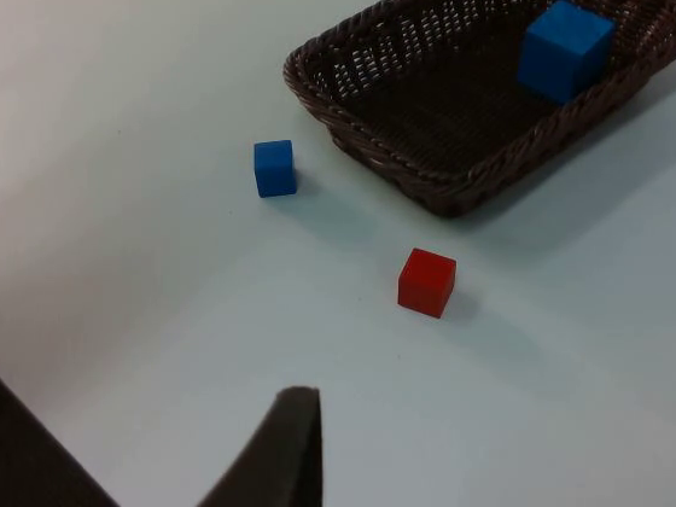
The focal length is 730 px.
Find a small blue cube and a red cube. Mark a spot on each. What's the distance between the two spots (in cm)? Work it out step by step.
Small blue cube: pixel (566, 45), depth ≈ 55.2 cm
Red cube: pixel (427, 278), depth ≈ 45.8 cm
Difference across the image ≈ 20.3 cm
Depth difference = 55.2 − 45.8 = 9.4 cm
Straight-line distance = √(difference across the image² + depth difference²) = √(20.3² + 9.4²) = 22.4 cm
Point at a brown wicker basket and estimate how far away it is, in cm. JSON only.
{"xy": [411, 85], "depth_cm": 61.1}
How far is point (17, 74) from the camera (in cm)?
65.8
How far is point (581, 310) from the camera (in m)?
0.47
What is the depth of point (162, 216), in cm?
53.9
